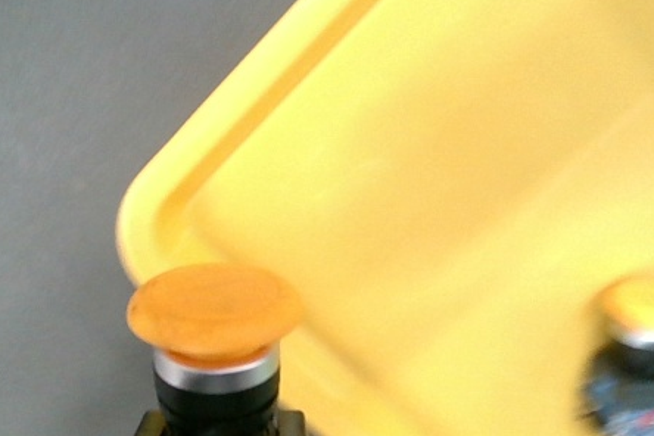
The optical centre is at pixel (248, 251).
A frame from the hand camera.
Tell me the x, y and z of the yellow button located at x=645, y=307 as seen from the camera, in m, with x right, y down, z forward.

0.182, 0.026, 0.258

